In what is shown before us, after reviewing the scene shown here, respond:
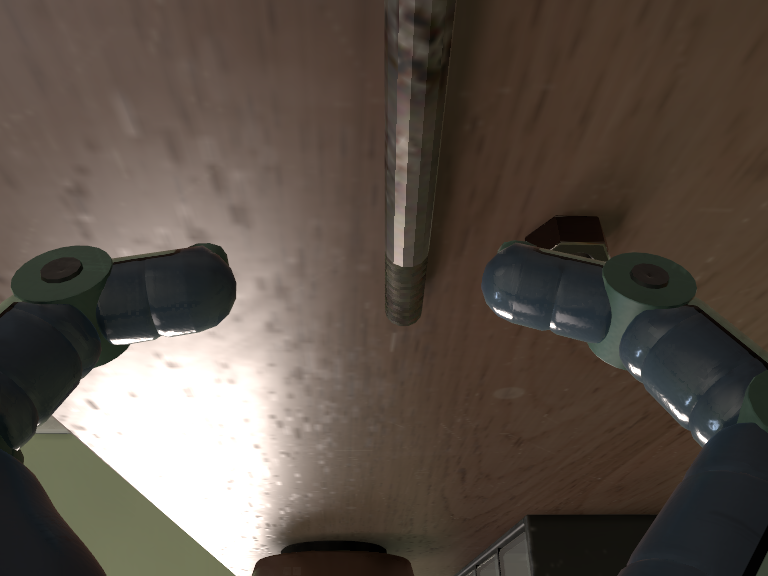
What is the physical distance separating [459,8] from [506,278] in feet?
0.151

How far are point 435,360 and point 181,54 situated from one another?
0.427 feet

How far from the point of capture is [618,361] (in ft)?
0.247

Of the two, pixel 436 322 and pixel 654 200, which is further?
pixel 436 322

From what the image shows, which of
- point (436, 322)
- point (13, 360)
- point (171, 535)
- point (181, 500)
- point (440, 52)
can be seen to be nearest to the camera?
point (13, 360)

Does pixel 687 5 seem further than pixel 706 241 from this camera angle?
No

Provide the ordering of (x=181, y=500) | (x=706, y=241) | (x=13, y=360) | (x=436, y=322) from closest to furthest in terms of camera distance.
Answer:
(x=13, y=360)
(x=706, y=241)
(x=436, y=322)
(x=181, y=500)

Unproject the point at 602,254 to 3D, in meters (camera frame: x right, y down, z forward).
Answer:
(0.049, -0.008, 0.138)

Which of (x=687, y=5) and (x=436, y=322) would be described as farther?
(x=436, y=322)

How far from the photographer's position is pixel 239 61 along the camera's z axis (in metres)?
0.102

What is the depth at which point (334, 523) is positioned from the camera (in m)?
0.432

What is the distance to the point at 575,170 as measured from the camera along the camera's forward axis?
0.414ft

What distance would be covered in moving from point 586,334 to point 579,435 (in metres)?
0.216

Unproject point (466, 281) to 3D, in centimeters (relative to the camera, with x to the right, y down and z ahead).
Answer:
(2.2, -0.2, 16.2)

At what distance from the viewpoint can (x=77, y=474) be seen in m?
2.310

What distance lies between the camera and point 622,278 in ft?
0.238

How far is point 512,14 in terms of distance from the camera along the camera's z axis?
9.6cm

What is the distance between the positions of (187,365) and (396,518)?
0.263 meters

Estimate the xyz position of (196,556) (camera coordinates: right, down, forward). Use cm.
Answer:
(-66.7, 95.5, 218.5)

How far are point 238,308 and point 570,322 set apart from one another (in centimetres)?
11.7

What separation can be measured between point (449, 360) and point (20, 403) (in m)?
0.153

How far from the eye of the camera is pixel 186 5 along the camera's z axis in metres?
0.094

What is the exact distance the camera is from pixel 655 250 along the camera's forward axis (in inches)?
5.95
